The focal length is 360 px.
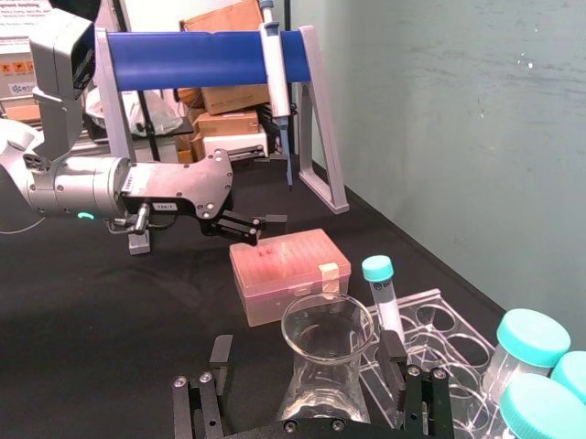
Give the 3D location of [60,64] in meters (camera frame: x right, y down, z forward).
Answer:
(-0.141, -0.096, 0.218)

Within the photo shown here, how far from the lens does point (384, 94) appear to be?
109.8cm

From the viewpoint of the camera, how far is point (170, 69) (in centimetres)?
44.9

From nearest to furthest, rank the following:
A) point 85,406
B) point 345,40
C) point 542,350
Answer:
point 542,350 < point 85,406 < point 345,40

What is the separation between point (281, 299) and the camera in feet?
1.197

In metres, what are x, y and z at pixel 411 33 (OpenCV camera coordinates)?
(0.312, -0.488, 0.931)

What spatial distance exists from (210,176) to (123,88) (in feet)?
0.708

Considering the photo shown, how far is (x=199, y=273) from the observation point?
449 millimetres

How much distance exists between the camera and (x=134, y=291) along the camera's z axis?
42.0cm

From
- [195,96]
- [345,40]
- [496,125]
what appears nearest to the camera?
[496,125]

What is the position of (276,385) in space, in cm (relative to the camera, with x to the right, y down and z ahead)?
(-1.3, 14.3, 31.1)

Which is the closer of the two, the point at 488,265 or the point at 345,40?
the point at 488,265

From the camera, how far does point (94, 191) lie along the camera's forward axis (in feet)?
1.001

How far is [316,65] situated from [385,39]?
658 mm

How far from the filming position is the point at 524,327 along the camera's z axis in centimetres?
20.6

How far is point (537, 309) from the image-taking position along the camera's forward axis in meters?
0.757

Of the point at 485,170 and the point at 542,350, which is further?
the point at 485,170

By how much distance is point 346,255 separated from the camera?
48.6cm

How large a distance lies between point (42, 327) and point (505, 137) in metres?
0.842

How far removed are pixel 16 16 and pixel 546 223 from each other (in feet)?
7.424

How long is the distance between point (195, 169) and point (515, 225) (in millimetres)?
712

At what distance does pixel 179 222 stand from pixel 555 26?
27.96 inches

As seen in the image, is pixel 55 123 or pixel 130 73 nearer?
pixel 55 123
